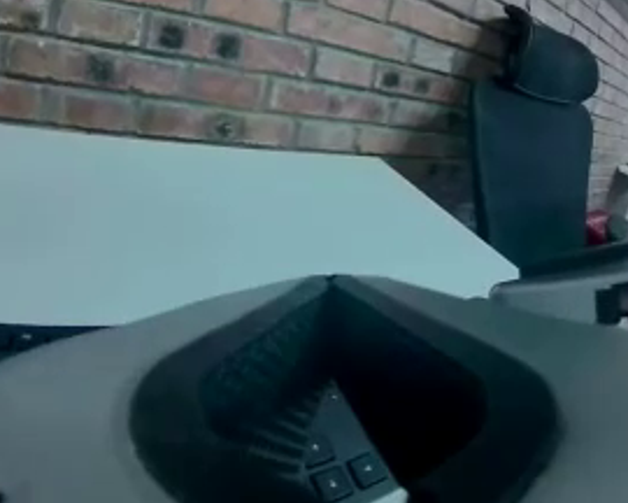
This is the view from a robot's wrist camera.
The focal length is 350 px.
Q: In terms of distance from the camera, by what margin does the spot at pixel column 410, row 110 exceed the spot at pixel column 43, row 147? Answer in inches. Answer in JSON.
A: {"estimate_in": 9.6}
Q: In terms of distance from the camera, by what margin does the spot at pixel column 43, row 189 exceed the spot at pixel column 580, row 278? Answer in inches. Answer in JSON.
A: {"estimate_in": 5.2}
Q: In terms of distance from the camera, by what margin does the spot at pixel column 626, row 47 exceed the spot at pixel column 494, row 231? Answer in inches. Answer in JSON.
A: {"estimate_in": 11.2}
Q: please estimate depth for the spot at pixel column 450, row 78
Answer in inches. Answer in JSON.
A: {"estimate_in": 23.3}
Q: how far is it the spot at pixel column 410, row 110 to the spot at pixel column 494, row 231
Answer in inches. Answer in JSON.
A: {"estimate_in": 10.3}
